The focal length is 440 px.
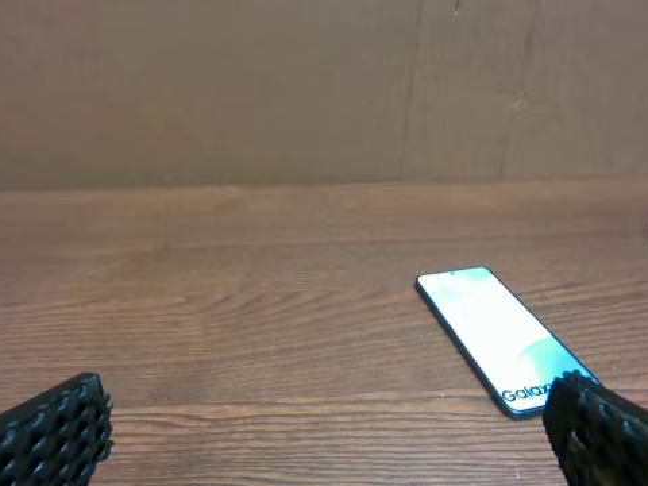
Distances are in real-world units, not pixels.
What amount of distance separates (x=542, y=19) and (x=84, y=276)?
0.60m

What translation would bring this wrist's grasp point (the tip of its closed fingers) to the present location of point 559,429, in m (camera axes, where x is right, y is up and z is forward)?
(0.048, -0.002, -0.010)

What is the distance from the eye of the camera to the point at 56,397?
79mm

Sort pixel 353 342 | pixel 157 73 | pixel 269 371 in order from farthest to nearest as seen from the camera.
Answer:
pixel 157 73 → pixel 353 342 → pixel 269 371

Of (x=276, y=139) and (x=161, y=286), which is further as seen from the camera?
(x=276, y=139)

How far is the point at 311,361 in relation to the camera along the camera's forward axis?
12.97 inches

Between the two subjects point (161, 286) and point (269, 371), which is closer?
point (269, 371)

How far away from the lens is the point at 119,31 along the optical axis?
20.31 inches

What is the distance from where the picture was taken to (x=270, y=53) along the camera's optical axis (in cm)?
53.7

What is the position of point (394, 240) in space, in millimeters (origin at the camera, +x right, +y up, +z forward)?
(77, 2, 482)

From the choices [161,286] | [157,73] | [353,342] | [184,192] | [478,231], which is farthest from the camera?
[184,192]

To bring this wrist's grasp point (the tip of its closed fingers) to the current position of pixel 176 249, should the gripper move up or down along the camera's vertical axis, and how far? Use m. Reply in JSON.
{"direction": "up", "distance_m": 0.027}

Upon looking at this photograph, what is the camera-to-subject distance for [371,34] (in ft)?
1.74

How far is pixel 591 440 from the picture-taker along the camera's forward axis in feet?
0.25

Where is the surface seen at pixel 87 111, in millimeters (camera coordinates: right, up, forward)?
(-306, 170, 560)

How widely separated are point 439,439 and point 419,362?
2.56 inches

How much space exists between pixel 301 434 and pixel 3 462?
229 mm

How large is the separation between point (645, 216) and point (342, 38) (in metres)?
0.43

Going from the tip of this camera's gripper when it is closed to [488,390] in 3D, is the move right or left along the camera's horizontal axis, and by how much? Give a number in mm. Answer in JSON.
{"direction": "right", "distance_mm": 116}

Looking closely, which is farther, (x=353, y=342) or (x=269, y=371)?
(x=353, y=342)

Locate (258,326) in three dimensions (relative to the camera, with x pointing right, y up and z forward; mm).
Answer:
(-54, -69, 362)

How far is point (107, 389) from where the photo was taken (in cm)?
30.4

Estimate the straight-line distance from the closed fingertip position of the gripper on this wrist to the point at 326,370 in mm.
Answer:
234

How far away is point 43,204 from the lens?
559 millimetres

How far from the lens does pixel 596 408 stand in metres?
0.08

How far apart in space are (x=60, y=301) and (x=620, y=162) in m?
0.73

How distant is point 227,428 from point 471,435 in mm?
155
